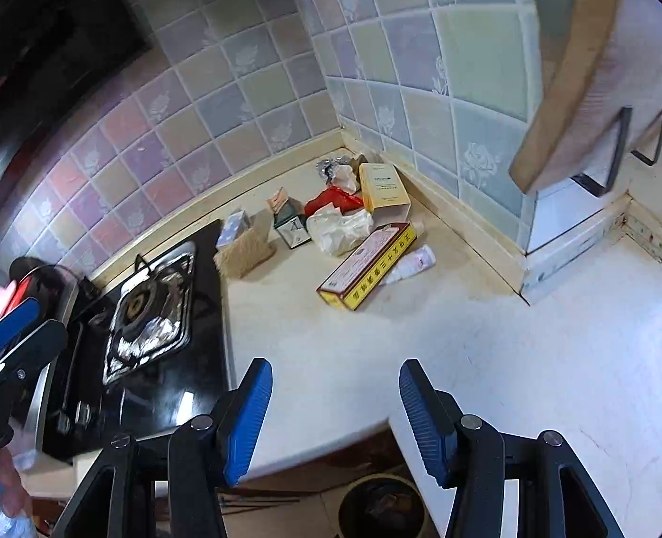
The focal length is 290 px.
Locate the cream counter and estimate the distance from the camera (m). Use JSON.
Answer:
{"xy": [559, 340], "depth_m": 0.225}

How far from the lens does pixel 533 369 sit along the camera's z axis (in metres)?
0.218

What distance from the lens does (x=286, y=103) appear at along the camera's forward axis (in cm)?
55.2

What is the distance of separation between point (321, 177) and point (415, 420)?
1.613 feet

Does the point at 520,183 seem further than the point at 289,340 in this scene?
No

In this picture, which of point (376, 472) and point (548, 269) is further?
point (376, 472)

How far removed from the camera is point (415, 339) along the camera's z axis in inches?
11.16

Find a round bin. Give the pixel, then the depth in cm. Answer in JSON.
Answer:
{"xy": [382, 515], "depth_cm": 66.7}

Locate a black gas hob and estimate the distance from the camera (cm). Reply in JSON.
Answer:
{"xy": [152, 311], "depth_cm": 40.0}

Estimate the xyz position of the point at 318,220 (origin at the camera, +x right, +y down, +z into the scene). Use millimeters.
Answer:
(-17, -67, 397)

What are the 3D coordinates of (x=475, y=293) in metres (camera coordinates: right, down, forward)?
(0.161, 0.025, 0.296)

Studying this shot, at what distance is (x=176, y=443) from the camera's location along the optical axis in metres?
0.060

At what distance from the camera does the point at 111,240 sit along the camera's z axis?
582 millimetres

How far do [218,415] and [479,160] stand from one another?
1.013 feet

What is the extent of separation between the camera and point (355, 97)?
1.498 ft

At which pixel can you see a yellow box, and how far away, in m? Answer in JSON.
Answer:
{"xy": [383, 186], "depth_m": 0.403}

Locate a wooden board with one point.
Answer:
(564, 75)

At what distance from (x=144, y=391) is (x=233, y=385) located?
162 mm

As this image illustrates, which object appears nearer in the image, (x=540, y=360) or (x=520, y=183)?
(x=520, y=183)

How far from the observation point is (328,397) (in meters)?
0.268

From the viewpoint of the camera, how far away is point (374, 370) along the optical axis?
27.4cm

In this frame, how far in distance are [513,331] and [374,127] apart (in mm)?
387

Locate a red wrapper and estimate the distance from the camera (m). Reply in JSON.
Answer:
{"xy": [333, 199], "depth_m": 0.458}
